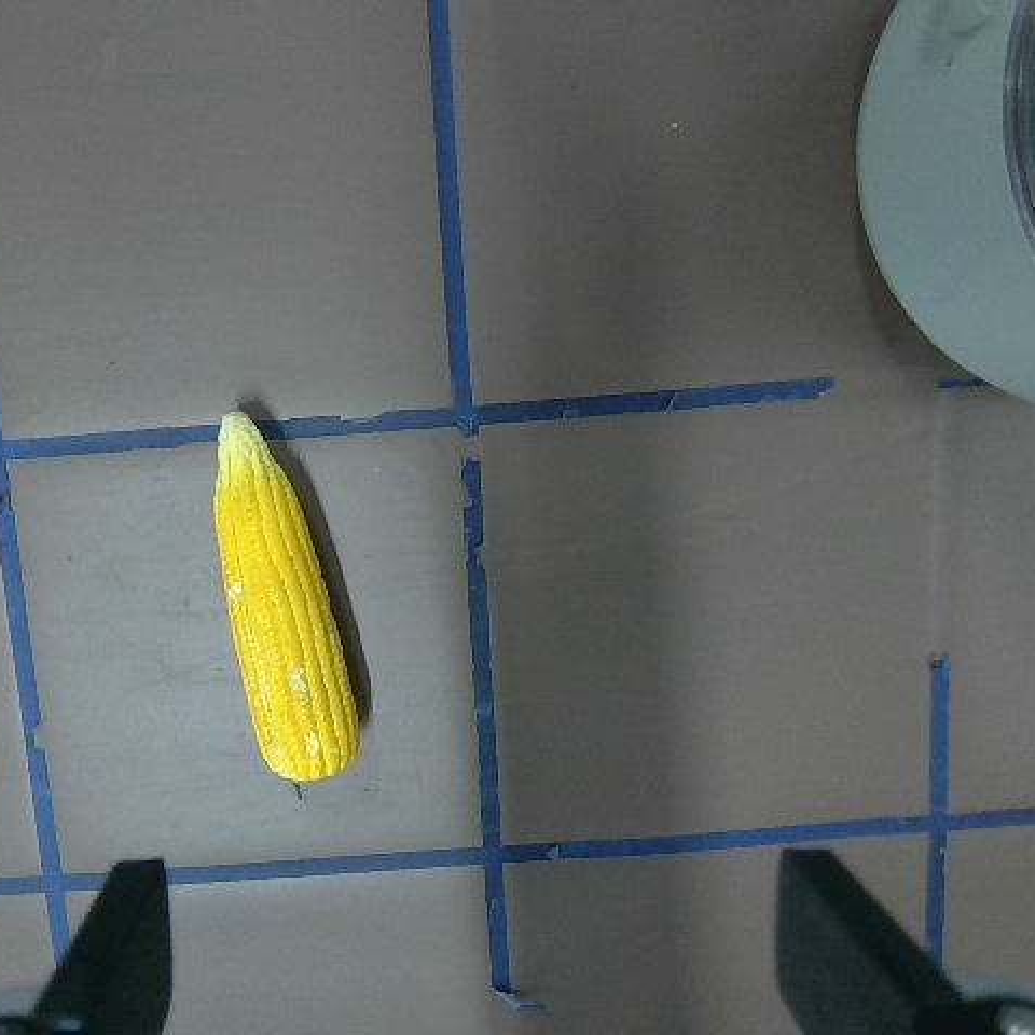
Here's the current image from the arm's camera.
Edge to edge, the corn spans 48 millimetres.
The physical length of the corn comes to roughly 191 millimetres.
The corn appears at a camera distance of 502 millimetres.
